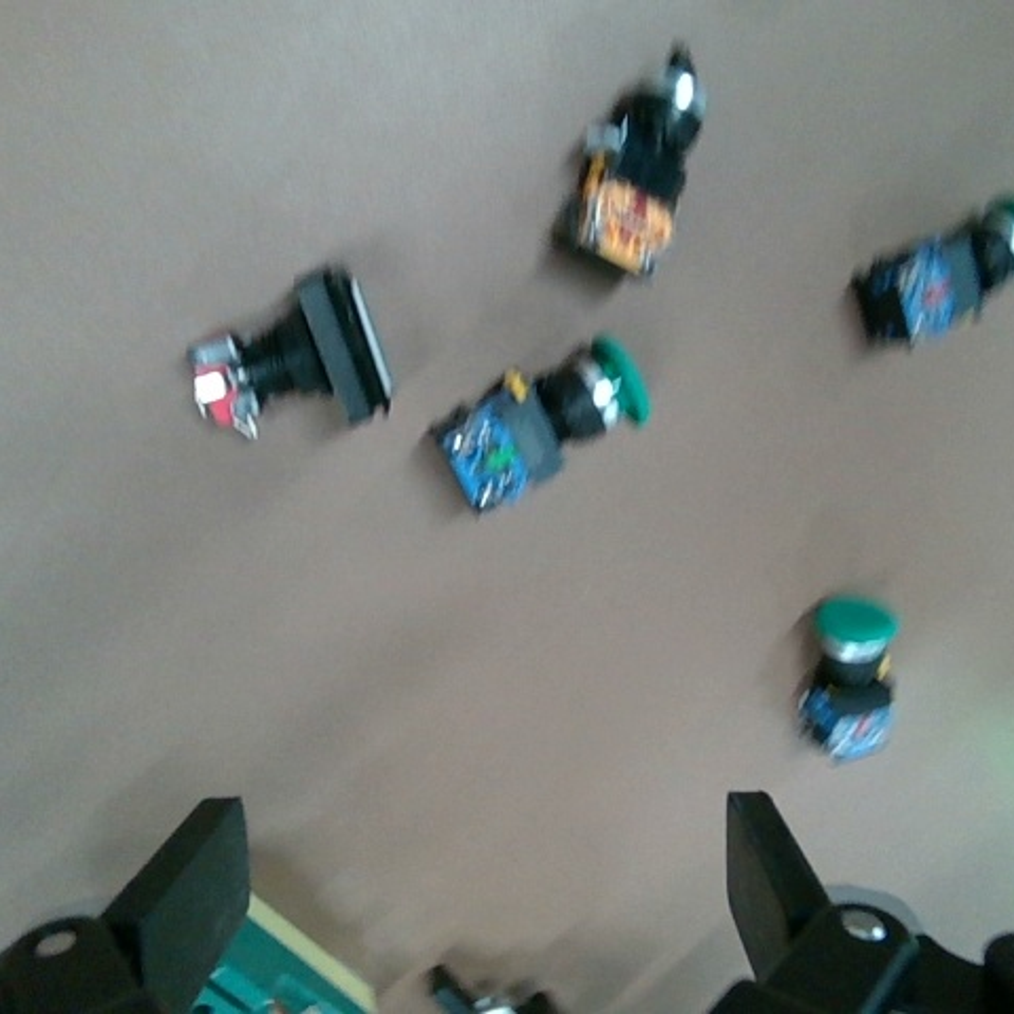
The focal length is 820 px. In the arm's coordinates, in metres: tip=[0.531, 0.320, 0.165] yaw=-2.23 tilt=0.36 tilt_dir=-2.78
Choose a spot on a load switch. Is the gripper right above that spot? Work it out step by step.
Load switch: pixel (294, 977)
Spot straight below the gripper: (373, 539)
Error right in the image ≈ -0.049 m
Error up in the image ≈ -0.178 m
Image right, in the arm's axes = (cos(yaw), sin(yaw)) = (cos(-2.23), sin(-2.23)) = (-0.612, -0.790)
Image up, in the arm's axes = (-sin(yaw), cos(yaw)) = (0.790, -0.612)
Move = error right × image right + error up × image up = -0.049 × (-0.612, -0.790) + (-0.178) × (0.790, -0.612) = (-0.111, 0.148) m
Goal = tip + move = (0.531, 0.320) + (-0.111, 0.148) = (0.420, 0.468) m
Length of the move = √((-0.111)² + 0.148²) = 0.185 m
Lined up (within 0.02 m)? 0.185 ≥ 0.02, so no
